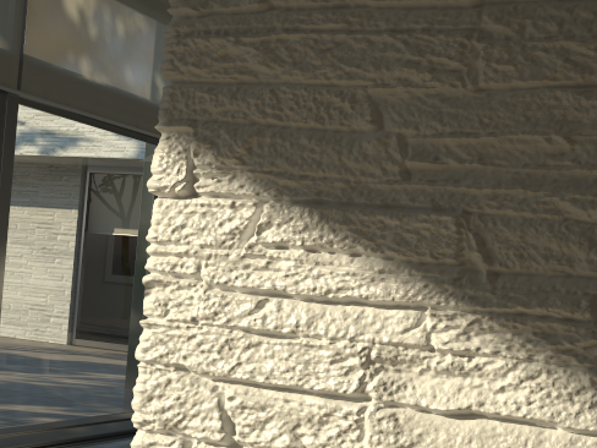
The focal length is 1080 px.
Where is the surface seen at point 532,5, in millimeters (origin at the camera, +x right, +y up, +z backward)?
(212, 197, -1010)

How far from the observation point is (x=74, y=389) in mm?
6947

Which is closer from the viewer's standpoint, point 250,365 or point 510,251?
point 510,251

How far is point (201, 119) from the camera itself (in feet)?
3.73

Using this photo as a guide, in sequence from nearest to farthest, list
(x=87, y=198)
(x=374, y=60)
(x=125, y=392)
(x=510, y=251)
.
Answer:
1. (x=510, y=251)
2. (x=374, y=60)
3. (x=87, y=198)
4. (x=125, y=392)

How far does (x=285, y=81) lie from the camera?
1.10 metres

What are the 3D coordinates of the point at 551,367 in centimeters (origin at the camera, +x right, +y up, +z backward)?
(23, -13, -97)

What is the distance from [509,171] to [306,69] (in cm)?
23

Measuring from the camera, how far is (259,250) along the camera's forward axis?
1093mm

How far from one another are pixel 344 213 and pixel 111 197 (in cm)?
633

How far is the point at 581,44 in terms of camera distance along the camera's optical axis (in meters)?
0.98

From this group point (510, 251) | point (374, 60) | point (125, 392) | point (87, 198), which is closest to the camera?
point (510, 251)

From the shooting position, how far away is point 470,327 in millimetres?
998

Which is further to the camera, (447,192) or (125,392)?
(125,392)

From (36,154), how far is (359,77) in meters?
5.67

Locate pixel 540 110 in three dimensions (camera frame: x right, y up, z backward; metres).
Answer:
(0.22, 0.10, -0.99)

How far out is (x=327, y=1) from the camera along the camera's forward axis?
1086 millimetres

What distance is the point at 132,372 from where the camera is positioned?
7584mm

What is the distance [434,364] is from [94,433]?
6.41 meters

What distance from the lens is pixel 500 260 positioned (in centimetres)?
100

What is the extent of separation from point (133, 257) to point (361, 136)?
6583mm

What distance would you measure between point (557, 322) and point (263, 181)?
324mm
